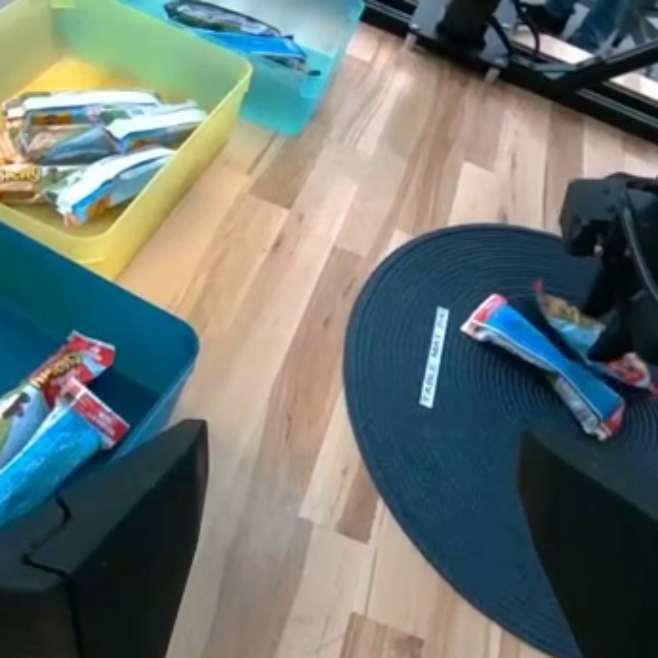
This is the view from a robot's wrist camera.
Q: gripper right or left of the half-hidden Chewy bar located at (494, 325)?
A: left
Q: Say the robot moves its gripper 63 centimeters forward in the direction it's pointing. Would the fingertips end up short of where they'd be level with the half-hidden Chewy bar? Answer yes or no.
A: no
